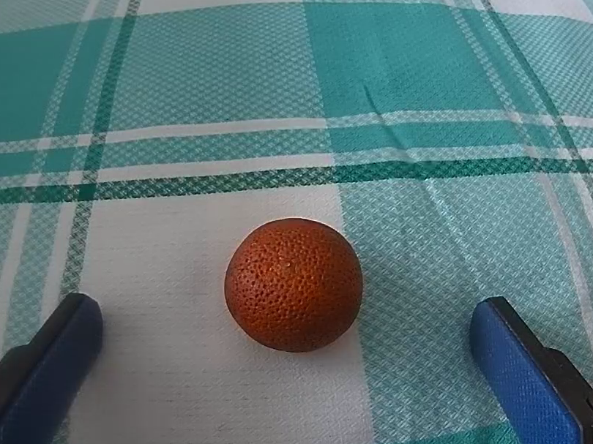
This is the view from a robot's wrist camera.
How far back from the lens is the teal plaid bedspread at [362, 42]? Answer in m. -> Approx. 0.177 metres
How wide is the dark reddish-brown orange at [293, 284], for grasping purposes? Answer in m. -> Approx. 0.031 metres
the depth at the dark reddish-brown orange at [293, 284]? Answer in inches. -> Approx. 3.7 inches
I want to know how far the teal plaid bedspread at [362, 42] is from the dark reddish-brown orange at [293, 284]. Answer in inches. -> Approx. 4.6 inches
